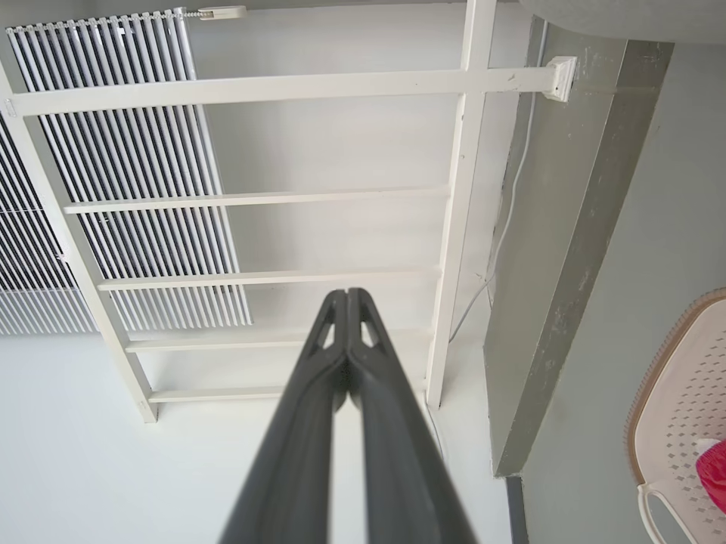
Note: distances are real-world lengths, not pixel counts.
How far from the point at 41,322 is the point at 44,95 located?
2.666 feet

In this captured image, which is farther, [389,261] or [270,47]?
[389,261]

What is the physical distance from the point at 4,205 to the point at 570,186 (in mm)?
1316

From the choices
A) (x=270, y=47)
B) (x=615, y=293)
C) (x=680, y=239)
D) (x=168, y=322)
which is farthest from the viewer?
(x=168, y=322)

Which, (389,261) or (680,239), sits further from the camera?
(389,261)

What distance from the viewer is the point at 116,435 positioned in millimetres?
1048

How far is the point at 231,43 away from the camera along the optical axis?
819 mm

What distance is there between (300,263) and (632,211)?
0.804 meters

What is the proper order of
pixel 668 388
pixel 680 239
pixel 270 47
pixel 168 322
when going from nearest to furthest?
pixel 668 388 < pixel 680 239 < pixel 270 47 < pixel 168 322

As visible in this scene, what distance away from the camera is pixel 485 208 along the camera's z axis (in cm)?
107.1

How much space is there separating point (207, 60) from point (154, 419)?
1003 millimetres

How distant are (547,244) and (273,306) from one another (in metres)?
0.772

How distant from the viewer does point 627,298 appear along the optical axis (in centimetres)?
66.5

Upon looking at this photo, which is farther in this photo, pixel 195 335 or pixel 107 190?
pixel 195 335

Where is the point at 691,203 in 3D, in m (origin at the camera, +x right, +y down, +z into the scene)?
(0.454, -0.095, 0.533)

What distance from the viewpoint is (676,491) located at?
0.436 m

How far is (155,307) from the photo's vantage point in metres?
0.981

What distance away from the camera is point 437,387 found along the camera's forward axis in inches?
42.28

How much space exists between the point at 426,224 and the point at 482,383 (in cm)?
50.8

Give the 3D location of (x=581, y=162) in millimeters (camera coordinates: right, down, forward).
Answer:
(372, -188, 656)

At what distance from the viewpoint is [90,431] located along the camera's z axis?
1.048 metres

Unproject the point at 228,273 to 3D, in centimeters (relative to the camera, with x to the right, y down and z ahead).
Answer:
(-32.5, 0.4, 87.8)

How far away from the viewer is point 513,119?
3.073 ft
